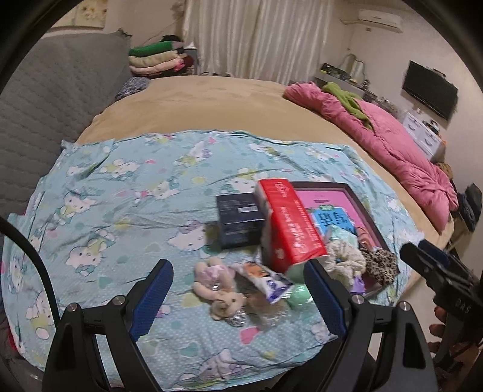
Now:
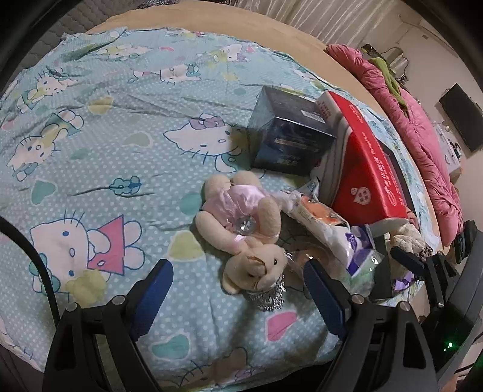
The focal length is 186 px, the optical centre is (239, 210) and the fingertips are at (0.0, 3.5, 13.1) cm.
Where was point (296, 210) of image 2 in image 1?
[244, 272]
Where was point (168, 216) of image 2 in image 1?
[179, 287]
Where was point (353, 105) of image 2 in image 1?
[282, 179]
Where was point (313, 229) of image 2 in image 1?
[251, 281]
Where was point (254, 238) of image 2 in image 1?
[222, 291]
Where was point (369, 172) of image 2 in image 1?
[283, 237]
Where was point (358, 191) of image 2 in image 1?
[278, 251]
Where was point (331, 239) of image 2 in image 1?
[259, 285]
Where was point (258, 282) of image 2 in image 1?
[226, 311]
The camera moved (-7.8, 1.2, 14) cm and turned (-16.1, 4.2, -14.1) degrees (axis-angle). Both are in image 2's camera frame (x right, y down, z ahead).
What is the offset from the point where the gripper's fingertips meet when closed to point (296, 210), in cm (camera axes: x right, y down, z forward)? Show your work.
In image 1: (244, 272)
Lens distortion: small
With the camera's turn undone = (244, 272) rotated by (16.1, -4.2, 14.1) degrees = (222, 216)
Disparity in x = 222 − 296 = -74 px
Pixels from centre = 222 − 239 = -17 px
Depth = (focal length × move right − pixels from centre × move ahead) / disparity = (186 × (-7.8) − (-17) × 14) / (-74) = (-1450.8 − (-238)) / (-74) = -1212.8 / (-74) = 16.4 cm
Right of the camera ≈ 5.2 cm
Down from the camera ≈ 0.0 cm
From the fingertips = (right, down, depth) − fingertips = (5.2, 0.0, 16.4) − (0.0, 3.5, 13.1) = (5.2, -3.5, 3.3) cm
Would the fingertips close on that exact spot? no
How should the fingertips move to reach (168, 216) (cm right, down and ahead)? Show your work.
In image 1: (179, 287)
Lens distortion: too large to triangulate
Estimated depth ≈ 14.4 cm
Right of the camera ≈ -5.8 cm
Down from the camera ≈ 0.4 cm
From the fingertips = (right, down, depth) − fingertips = (-5.8, 0.4, 14.4) − (0.0, 3.5, 13.1) = (-5.8, -3.1, 1.3) cm
Would the fingertips close on that exact spot? no
